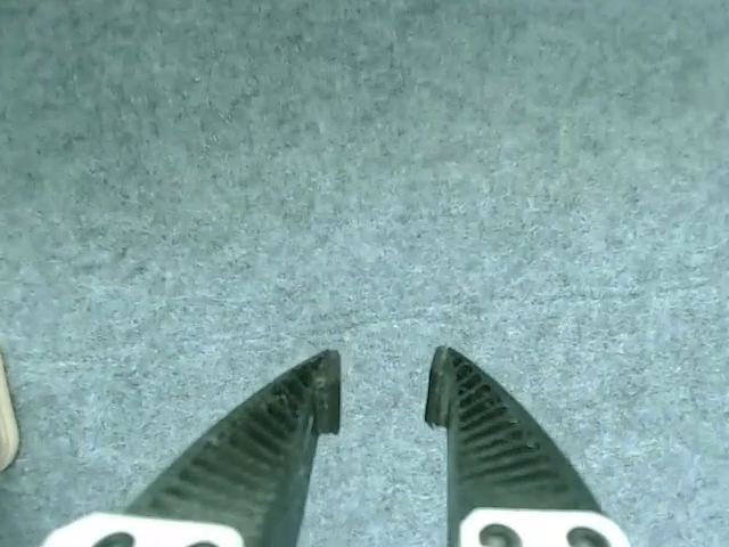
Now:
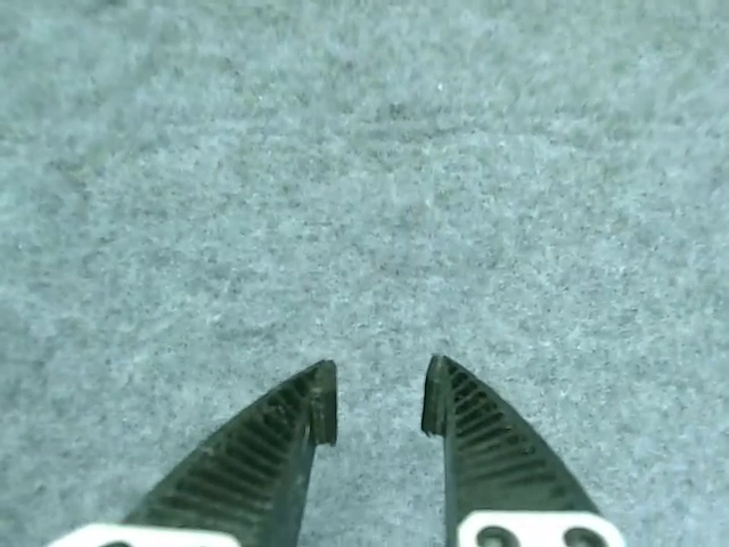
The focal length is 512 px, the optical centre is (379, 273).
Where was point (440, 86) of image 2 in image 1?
[353, 297]
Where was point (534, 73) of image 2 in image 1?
[413, 282]
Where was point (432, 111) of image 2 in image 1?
[350, 314]
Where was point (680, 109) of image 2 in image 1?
[514, 290]
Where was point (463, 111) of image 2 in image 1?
[370, 312]
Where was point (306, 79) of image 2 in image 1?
[268, 304]
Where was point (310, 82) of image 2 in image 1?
[270, 306]
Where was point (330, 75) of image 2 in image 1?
[283, 300]
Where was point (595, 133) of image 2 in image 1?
[458, 314]
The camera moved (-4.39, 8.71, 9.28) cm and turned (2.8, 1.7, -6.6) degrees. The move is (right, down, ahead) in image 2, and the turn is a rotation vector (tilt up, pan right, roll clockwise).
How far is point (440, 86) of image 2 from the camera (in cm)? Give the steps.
In image 1: (353, 297)
Lens distortion: small
Without the rotation = (353, 297) rotated by (-2.8, -1.7, 6.6) degrees = (334, 318)
Shift in y = 318 - 86 = 232 px
Pixels from centre = 318 - 273 = 45 px
Depth = (focal length × move down - pixels from centre × move ahead) / shift = (512 × 8.71 - 45 × 9.28) / 232 = (4459.52 - 417.6) / 232 = 4041.92 / 232 = 17.4 cm
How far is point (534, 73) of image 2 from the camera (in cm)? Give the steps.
In image 1: (413, 282)
Lens distortion: small
Without the rotation = (413, 282) rotated by (-2.8, -1.7, 6.6) degrees = (395, 310)
Shift in y = 310 - 73 = 237 px
Pixels from centre = 310 - 273 = 37 px
Depth = (focal length × move down - pixels from centre × move ahead) / shift = (512 × 8.71 - 37 × 9.28) / 237 = (4459.52 - 343.36) / 237 = 4116.16 / 237 = 17.4 cm
